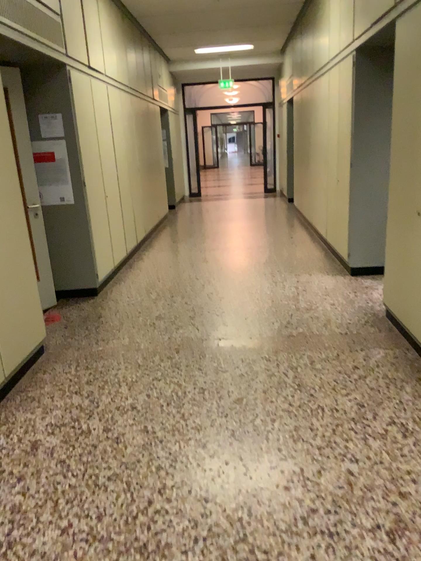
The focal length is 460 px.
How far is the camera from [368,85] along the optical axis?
14.2ft

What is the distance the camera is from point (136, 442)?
2.41 metres

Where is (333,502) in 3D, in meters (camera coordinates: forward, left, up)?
(1.94, -0.52, -0.95)

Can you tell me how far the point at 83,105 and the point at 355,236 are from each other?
2954mm

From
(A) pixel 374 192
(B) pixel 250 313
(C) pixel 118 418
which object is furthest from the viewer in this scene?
(A) pixel 374 192

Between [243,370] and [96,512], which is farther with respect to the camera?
[243,370]

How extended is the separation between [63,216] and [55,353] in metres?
1.55

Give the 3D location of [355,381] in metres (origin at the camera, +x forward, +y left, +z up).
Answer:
(2.87, -0.90, -0.66)

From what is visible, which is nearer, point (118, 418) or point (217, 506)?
point (217, 506)

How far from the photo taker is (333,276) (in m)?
4.97

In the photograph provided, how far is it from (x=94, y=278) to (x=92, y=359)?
1.51 m

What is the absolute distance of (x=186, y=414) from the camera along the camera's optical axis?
104 inches

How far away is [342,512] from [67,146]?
12.4ft

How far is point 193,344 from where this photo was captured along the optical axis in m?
3.58

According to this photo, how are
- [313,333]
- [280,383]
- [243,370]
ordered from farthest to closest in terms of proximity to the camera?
[313,333] > [243,370] > [280,383]

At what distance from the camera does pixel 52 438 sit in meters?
2.48

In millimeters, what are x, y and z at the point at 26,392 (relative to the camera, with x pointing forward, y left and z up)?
(2963, 1168, -752)

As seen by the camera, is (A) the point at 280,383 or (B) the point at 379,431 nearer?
(B) the point at 379,431

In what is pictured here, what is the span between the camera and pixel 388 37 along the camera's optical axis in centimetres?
375

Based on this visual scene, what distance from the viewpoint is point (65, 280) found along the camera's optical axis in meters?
4.68

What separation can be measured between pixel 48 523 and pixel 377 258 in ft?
12.8

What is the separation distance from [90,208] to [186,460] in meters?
2.97

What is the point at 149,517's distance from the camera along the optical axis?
6.31ft
